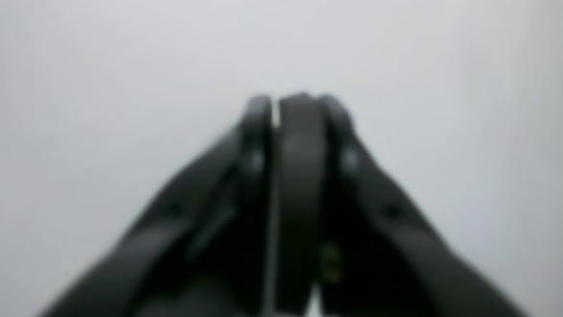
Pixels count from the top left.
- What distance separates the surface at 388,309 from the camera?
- about 7.8 centimeters
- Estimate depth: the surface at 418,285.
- about 6.9 centimeters
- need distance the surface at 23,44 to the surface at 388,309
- about 9.3 centimeters
